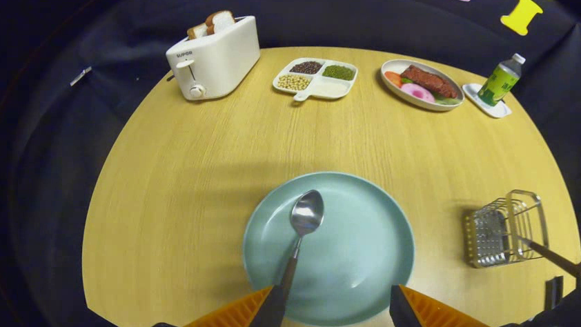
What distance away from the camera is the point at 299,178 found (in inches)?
11.72

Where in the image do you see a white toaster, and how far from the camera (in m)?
[214,57], 0.362 m

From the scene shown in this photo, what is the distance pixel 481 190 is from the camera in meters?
0.283

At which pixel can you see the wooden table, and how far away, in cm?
[172,188], 34.3 cm

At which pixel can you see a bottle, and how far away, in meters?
(499, 82), 0.328 meters

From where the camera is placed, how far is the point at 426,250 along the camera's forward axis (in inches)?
9.54

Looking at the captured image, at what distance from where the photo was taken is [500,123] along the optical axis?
0.376m

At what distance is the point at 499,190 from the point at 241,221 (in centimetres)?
44.5

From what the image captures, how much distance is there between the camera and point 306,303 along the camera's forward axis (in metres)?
0.213

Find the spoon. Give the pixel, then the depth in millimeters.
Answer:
(302, 223), 275 millimeters

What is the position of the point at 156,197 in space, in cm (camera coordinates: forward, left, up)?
(33.7, 23.4, -5.1)

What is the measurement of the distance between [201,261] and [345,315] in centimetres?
20.4

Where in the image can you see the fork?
[552, 258]

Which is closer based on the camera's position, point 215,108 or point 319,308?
point 319,308

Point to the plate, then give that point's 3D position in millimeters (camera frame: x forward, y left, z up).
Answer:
(372, 250), at (247, -100, -123)

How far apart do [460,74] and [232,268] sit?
0.810 metres

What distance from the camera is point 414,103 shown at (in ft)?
1.313

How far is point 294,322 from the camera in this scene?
208 millimetres

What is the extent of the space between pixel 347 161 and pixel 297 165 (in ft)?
0.249

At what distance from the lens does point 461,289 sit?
197 millimetres

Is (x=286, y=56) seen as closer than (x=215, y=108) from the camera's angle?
No

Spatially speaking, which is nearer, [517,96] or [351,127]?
[351,127]

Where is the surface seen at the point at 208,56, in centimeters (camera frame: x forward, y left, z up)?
(35.3, 16.2, 23.1)
